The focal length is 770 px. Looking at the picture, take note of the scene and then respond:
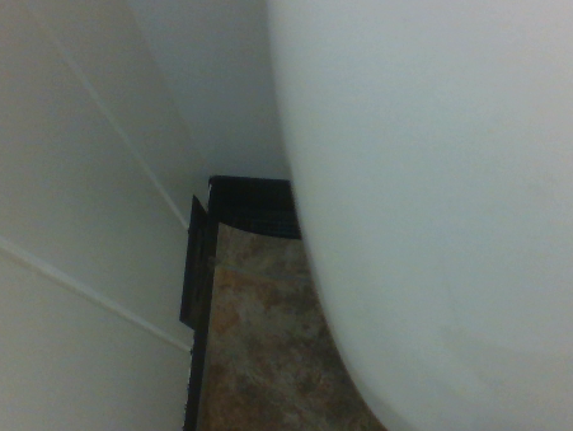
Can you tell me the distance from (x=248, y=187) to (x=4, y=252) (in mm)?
413

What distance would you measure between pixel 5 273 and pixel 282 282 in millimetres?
384

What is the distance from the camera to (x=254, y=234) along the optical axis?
73.7cm

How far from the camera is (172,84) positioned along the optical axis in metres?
0.59

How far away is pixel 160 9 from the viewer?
506 mm

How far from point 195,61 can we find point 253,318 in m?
0.25

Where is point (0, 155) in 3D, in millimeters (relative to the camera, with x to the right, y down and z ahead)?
(-127, -27, 346)

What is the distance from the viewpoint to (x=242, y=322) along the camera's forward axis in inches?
27.73

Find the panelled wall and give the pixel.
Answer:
(23, 205)

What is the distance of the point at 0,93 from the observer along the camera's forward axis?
0.34 metres

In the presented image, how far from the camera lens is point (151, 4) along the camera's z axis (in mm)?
500

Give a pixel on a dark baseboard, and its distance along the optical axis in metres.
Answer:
(253, 205), 0.750 metres

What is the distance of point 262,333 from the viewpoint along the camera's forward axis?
27.57 inches

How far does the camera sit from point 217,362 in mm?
692

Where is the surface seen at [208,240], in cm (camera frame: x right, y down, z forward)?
(-7.3, 2.4, 73.0)
